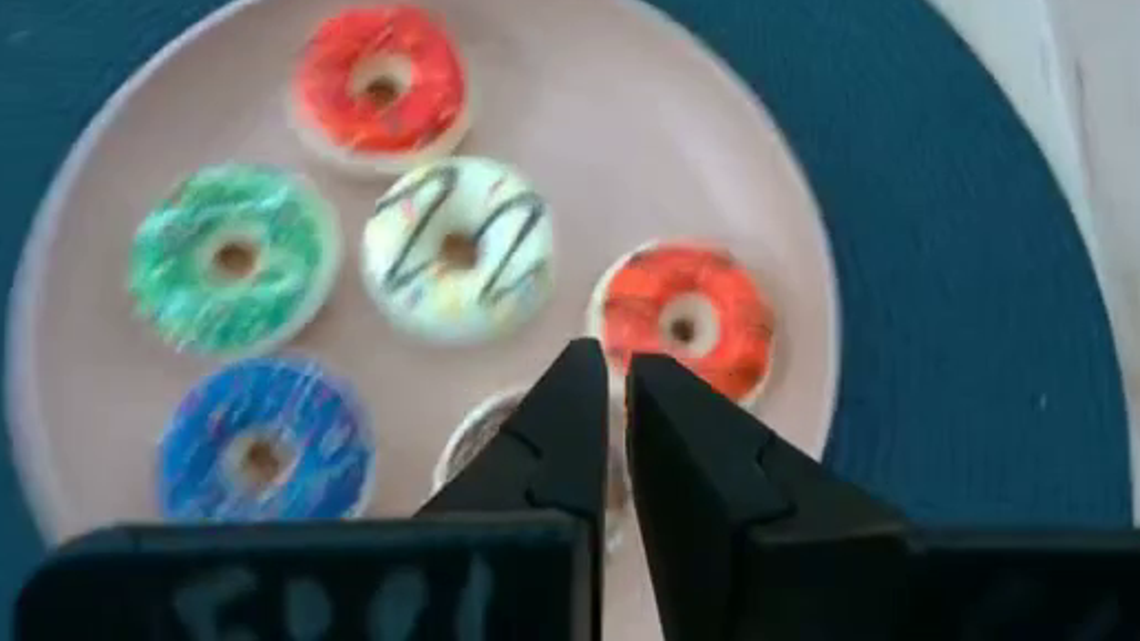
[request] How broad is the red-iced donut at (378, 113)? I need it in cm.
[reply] about 4.3 cm
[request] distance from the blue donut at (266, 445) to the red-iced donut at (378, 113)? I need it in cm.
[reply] about 8.5 cm
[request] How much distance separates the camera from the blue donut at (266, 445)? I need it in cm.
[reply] about 16.1 cm
